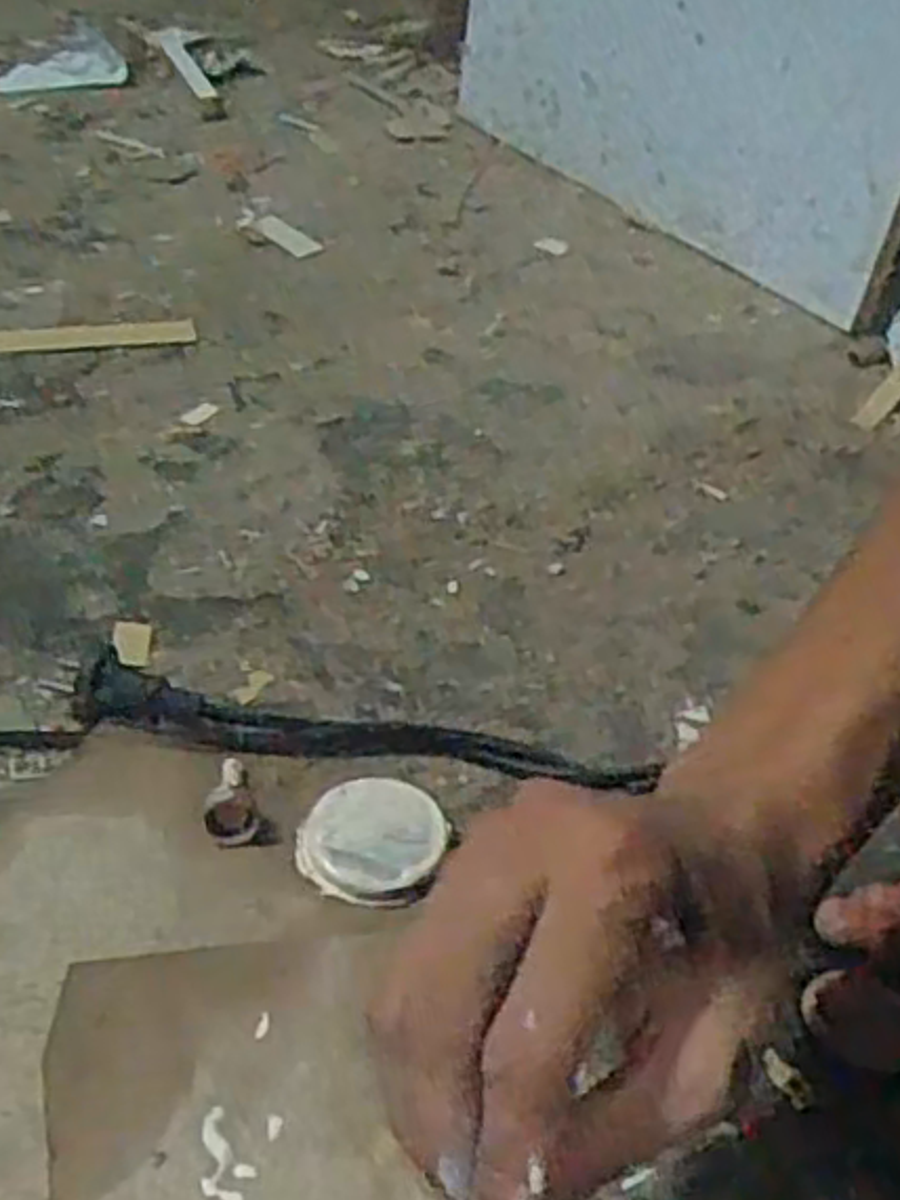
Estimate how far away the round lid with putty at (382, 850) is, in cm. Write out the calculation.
Endpoints: (294, 842), (452, 842)
Real size ≈ 6.2 cm
Size in pixels = 452 - 294 = 158 px
Focal length ≈ 1230 px
Distance from the camera = focal length × real size / size in pixels = 1230 × 6.2 / 158 = 48.3 cm
